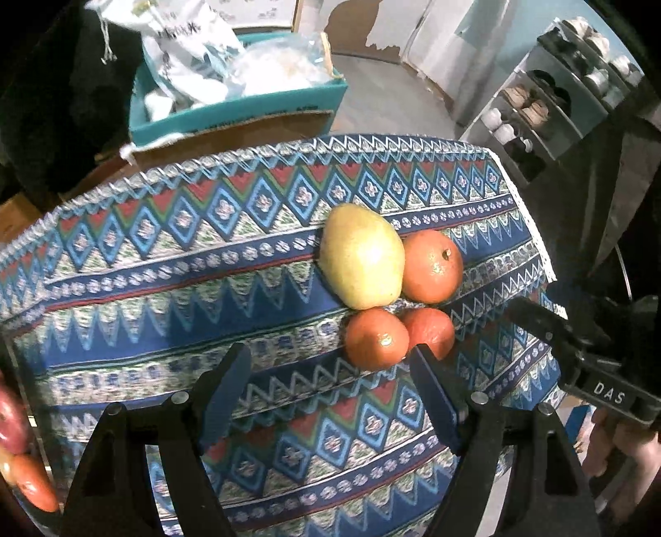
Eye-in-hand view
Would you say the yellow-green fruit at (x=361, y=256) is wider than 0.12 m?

no

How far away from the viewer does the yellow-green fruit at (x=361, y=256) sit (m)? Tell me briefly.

About 0.166 m from the camera.

